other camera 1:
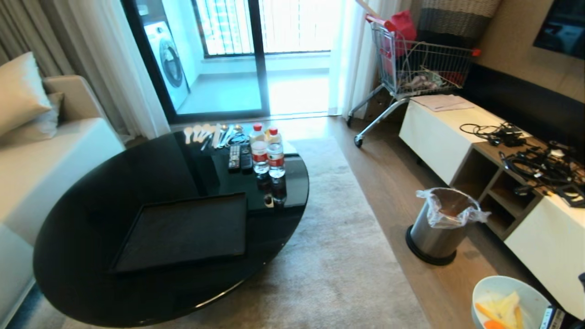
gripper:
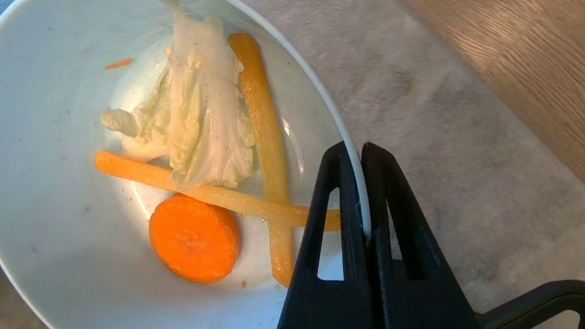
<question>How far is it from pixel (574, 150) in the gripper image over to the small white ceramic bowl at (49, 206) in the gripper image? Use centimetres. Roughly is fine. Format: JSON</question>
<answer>{"answer_cm": 78}</answer>
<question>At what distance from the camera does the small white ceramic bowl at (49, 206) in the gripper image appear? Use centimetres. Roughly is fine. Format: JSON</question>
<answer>{"answer_cm": 15}</answer>
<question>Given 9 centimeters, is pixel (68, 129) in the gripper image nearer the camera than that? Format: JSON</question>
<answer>{"answer": false}</answer>
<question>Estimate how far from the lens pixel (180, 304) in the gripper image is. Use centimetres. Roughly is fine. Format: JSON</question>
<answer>{"answer_cm": 15}</answer>
